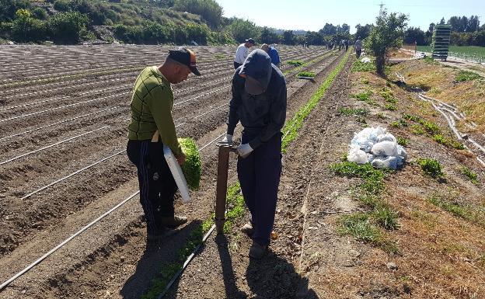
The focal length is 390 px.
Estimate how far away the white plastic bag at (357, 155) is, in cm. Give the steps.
Opposite edges: (347, 156), (368, 156)
Physical span ≈ 34.9 cm
Span in pixels = 368 − 347 = 21 px
Distance = focal length × physical span / span in pixels = 390 × 34.9 / 21 = 648.1 cm
